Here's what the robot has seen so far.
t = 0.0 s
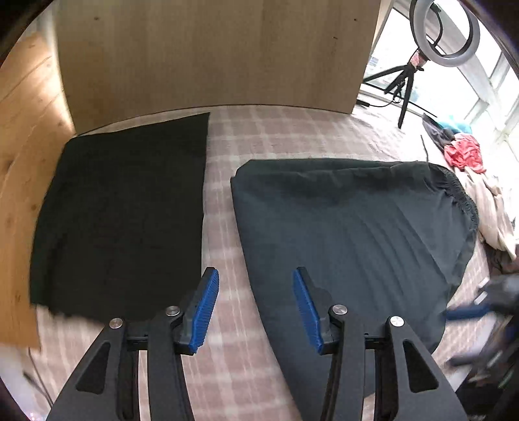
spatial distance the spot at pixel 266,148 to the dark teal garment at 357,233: 16.1 cm
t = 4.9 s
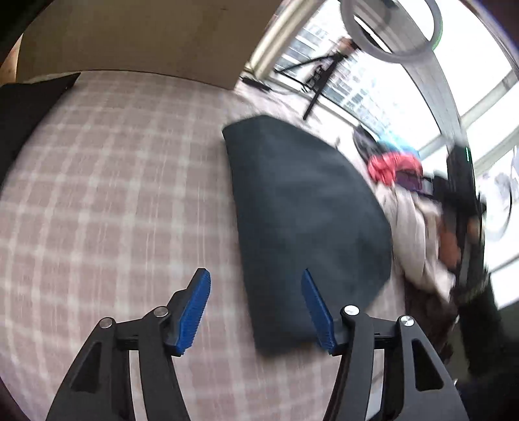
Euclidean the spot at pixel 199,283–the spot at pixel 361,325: 7.7 cm
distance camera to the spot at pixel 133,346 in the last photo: 5.5 cm
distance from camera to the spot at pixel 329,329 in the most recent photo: 6.5 cm
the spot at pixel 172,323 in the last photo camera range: 6.5 cm
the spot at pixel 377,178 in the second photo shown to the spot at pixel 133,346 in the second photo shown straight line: 59.0 cm
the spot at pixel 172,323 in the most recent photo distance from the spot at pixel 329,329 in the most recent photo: 6.1 cm
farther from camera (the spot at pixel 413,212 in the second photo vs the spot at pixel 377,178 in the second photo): The spot at pixel 377,178 in the second photo
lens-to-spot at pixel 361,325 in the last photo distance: 5.9 cm
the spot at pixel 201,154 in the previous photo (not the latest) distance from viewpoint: 23.7 cm
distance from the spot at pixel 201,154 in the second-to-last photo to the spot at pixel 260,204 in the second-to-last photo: 10.5 cm
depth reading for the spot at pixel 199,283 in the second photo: 9.4 cm
